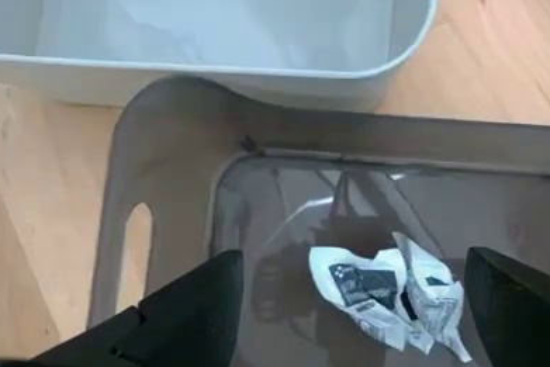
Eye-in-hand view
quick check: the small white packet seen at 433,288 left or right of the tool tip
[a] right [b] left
[a] right
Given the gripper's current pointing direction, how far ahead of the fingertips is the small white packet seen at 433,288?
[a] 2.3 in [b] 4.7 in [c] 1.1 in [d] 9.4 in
[a] 2.3 in
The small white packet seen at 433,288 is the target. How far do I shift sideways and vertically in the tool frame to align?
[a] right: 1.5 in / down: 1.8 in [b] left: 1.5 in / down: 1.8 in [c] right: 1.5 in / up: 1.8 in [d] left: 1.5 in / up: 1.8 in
[a] right: 1.5 in / down: 1.8 in
